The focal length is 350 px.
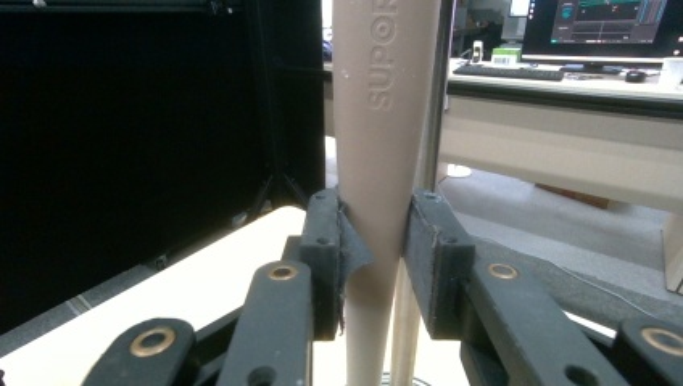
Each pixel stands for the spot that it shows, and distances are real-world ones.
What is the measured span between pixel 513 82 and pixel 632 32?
0.839 metres

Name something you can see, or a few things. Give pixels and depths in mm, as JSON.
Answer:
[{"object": "tapering handle", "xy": [379, 161], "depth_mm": 86}]

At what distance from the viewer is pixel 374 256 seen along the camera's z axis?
0.329 ft

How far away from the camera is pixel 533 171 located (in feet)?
5.329

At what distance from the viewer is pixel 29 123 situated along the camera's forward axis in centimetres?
106.3

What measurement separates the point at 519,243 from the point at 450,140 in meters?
0.655

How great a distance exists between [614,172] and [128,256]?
2.040m

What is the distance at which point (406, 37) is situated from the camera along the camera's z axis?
2.92 inches

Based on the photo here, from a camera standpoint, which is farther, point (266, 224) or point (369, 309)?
point (266, 224)

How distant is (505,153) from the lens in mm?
1671

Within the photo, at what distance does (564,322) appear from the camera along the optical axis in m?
0.057

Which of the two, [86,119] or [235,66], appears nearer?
[86,119]

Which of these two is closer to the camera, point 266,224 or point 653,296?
point 266,224

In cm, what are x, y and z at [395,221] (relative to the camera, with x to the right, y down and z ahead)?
(1.5, 0.8, 9.5)

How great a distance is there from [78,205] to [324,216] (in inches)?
58.16

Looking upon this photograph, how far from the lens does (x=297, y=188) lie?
1.765 meters

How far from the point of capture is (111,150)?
1.261 m

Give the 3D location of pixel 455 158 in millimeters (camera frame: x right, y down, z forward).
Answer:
(600, -181, 1841)
